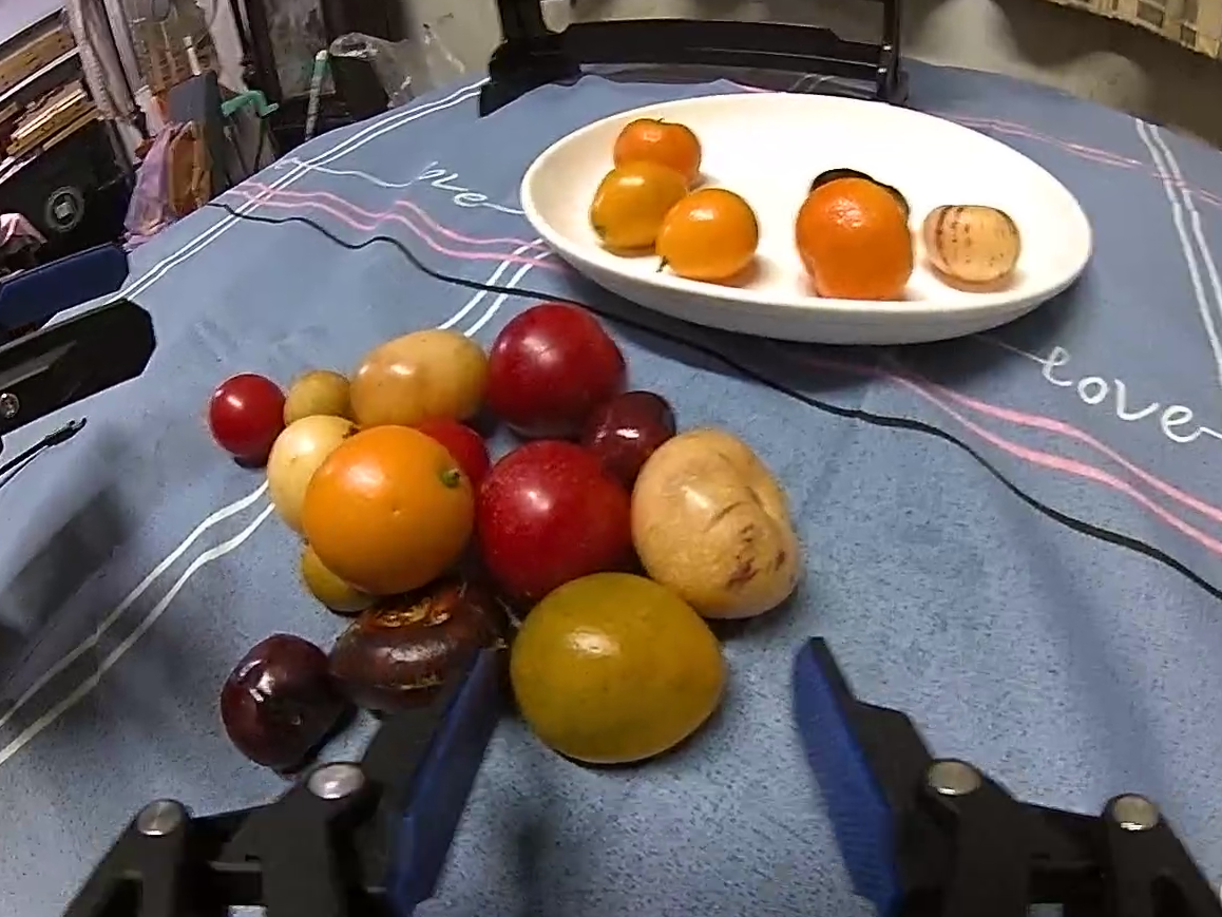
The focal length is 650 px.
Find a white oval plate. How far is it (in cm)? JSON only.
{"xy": [1025, 265], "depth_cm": 22.7}
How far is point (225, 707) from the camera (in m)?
0.123
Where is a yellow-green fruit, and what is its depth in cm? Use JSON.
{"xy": [615, 668], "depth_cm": 11.4}
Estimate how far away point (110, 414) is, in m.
0.244
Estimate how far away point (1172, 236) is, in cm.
25.1
